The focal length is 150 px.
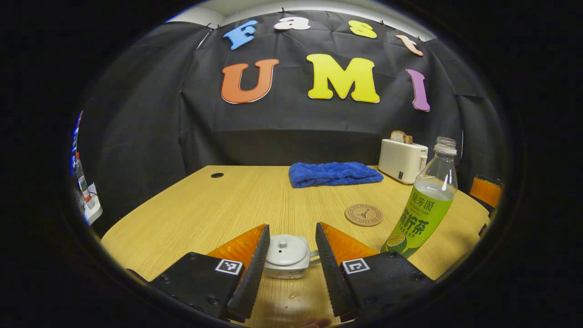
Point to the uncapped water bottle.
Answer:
[427, 200]

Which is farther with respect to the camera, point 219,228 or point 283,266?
point 219,228

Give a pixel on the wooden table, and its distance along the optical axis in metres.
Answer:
[227, 205], 0.321 metres

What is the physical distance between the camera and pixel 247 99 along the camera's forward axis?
57.5 cm

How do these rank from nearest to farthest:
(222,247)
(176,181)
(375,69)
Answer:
(222,247), (375,69), (176,181)

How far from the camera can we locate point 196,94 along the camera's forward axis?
0.56 meters

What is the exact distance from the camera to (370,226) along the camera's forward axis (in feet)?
0.76

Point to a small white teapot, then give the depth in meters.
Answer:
[285, 255], 0.116 meters

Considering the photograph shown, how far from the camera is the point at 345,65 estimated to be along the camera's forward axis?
1.550 feet

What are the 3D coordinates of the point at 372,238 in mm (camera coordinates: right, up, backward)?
(145, -143, -198)

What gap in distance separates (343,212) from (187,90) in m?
0.95

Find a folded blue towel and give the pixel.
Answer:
(334, 174)

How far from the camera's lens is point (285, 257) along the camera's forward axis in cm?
11.4

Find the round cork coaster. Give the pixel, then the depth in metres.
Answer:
(363, 214), 0.266 metres

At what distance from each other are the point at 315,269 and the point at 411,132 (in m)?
0.75

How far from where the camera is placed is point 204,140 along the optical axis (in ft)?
2.15

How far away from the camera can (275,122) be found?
0.59 metres

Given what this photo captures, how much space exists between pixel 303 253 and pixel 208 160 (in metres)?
0.73

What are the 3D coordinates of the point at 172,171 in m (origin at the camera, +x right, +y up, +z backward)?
(-0.630, -0.026, -0.591)

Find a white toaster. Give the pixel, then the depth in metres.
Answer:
[403,159], 0.379 metres

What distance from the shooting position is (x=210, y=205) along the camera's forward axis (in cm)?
31.1

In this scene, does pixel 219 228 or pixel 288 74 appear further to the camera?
pixel 288 74

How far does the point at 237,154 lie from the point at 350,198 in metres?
0.53
